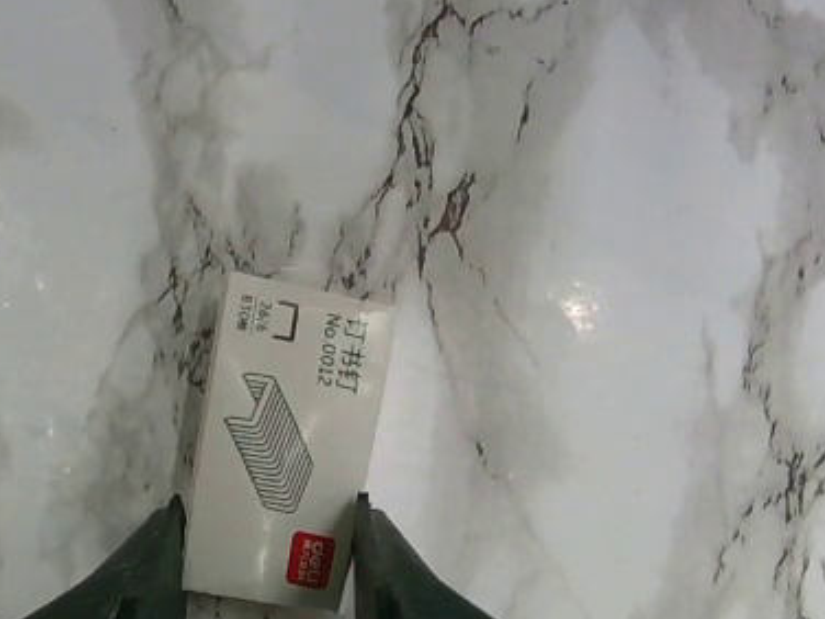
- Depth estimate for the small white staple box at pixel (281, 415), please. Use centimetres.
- approximately 14.5 cm
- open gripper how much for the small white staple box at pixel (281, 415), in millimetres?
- approximately 29 mm
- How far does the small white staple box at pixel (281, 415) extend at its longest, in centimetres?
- approximately 5.3 cm
